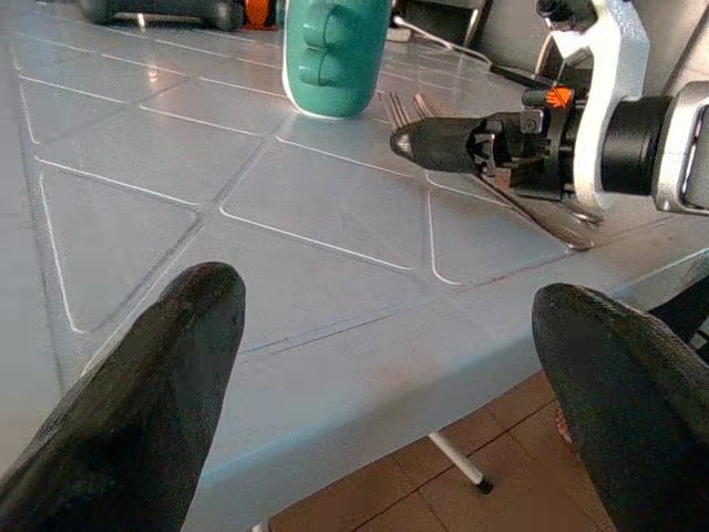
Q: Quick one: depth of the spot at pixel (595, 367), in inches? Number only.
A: 3.1
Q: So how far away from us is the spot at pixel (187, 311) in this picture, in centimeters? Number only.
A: 7.5
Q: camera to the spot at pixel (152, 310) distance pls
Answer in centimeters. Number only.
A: 7.5
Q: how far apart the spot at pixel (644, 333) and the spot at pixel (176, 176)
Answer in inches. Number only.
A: 8.9
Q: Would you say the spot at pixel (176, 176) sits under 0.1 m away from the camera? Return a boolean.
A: false
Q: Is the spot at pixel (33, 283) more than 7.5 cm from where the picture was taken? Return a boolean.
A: true
